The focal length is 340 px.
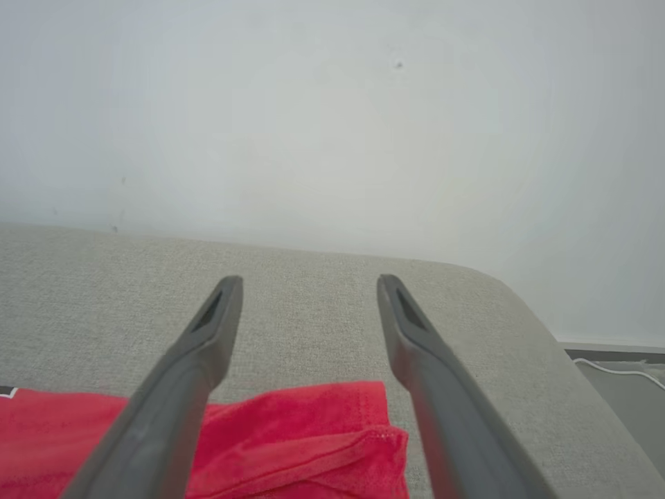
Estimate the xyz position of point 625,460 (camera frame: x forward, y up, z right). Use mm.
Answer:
(242, -153, 212)

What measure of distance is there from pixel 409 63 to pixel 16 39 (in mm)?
484

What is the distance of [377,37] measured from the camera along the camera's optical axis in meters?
0.411

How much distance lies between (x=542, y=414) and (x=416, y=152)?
35.4 centimetres

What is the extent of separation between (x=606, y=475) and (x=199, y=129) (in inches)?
20.98

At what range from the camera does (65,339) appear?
223 millimetres

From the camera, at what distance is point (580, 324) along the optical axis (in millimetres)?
717

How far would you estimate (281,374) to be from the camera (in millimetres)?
233

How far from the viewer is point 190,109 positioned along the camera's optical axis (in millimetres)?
437

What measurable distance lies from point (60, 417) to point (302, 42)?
0.430 metres

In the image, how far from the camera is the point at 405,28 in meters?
0.409

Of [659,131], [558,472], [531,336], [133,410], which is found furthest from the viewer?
[659,131]

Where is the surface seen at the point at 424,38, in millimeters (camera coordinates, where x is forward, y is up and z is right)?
(416, 260, 114)

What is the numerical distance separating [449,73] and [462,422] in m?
0.476

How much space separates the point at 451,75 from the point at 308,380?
0.414 metres

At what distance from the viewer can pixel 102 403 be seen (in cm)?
18.5

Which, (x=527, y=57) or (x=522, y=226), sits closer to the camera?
(x=527, y=57)

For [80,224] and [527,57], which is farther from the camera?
[80,224]

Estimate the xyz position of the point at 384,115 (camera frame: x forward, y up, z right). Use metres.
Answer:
(0.461, 0.182, 0.071)

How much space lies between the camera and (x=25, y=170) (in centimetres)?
46.0

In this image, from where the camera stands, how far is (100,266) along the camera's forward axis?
0.983 feet

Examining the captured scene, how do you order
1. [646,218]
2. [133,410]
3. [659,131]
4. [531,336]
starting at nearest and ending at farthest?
[133,410], [531,336], [659,131], [646,218]
